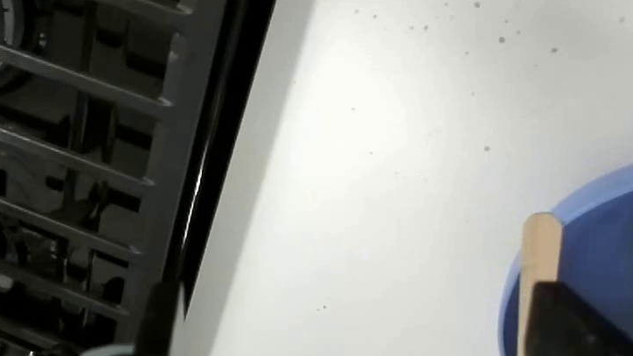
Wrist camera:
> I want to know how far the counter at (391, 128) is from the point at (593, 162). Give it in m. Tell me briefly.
About 0.108 m apart.
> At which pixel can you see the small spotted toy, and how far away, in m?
No small spotted toy in view, so I can't say.
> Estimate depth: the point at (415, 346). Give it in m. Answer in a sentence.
It's roughly 0.430 m from the lens.
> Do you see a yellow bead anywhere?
No.
